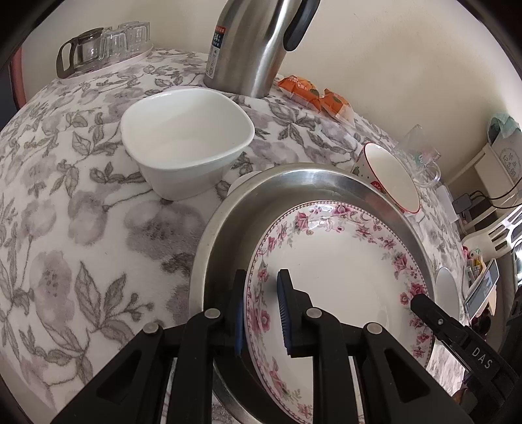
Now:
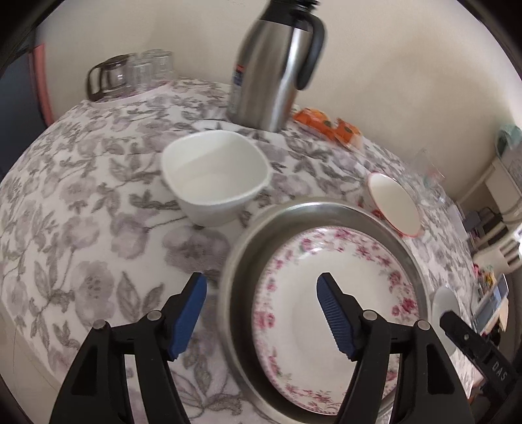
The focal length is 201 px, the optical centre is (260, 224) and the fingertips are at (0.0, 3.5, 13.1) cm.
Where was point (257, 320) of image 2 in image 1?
[251, 321]
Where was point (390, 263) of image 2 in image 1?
[394, 245]
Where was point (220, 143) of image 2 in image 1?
[193, 102]
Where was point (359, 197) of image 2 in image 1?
[354, 167]
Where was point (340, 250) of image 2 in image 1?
[339, 230]
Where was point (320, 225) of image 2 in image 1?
[316, 198]
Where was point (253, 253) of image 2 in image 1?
[232, 232]
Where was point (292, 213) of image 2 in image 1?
[281, 181]
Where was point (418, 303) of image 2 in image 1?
[427, 288]
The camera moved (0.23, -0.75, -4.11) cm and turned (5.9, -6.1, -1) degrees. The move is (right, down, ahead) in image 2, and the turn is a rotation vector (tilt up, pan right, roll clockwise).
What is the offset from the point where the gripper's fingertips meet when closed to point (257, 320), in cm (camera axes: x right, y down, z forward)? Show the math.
In image 1: (251, 321)
Lens distortion: small
With the camera's turn undone = (251, 321) rotated by (-5.9, 6.1, 1) degrees = (271, 348)
Shift in y = 348 − 320 = 28 px
Pixels from centre = 348 − 224 = 124 px
Depth = (focal length × move down − pixels from centre × move ahead) / shift = (201 × (-0.75) − 124 × (-4.11)) / 28 = (-150.75 − (-509.64)) / 28 = 358.89 / 28 = 12.8 cm
Right of the camera ≈ -0.2 cm
Down from the camera ≈ 6.7 cm
From the fingertips = (right, down, depth) − fingertips = (-0.2, 6.7, 12.8) − (0.0, 3.5, 13.1) = (-0.2, 3.2, -0.3) cm
Would the fingertips close on that exact spot? no
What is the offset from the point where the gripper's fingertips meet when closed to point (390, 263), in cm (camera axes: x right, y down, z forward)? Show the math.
In image 1: (394, 245)
Lens distortion: significant, but it mostly cancels in the depth
With the camera's turn undone = (394, 245) rotated by (-5.9, 6.1, 1) degrees = (430, 272)
Shift in x = 430 − 390 = 40 px
Pixels from centre = 430 − 260 = 170 px
Depth = (focal length × move right − pixels from centre × move ahead) / shift = (201 × 0.23 − 170 × (-4.11)) / 40 = (46.23 − (-698.7)) / 40 = 744.93 / 40 = 18.6 cm
Right of the camera ≈ 14.5 cm
Down from the camera ≈ 4.3 cm
From the fingertips = (right, down, depth) − fingertips = (14.5, 4.3, 18.6) − (0.0, 3.5, 13.1) = (14.5, 0.8, 5.5) cm
Would the fingertips close on that exact spot? no
